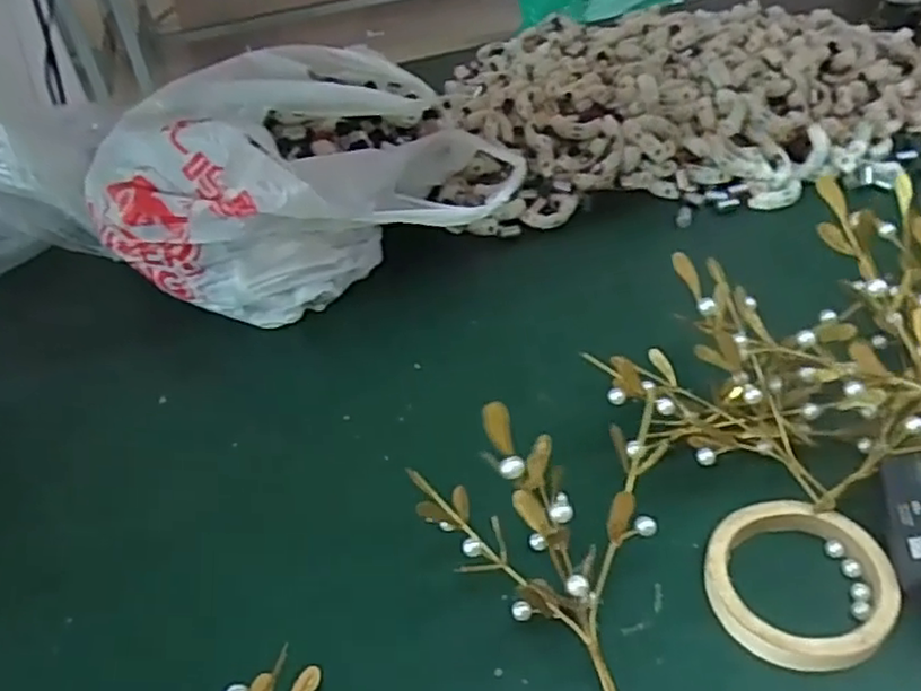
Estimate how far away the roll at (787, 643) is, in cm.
43.0
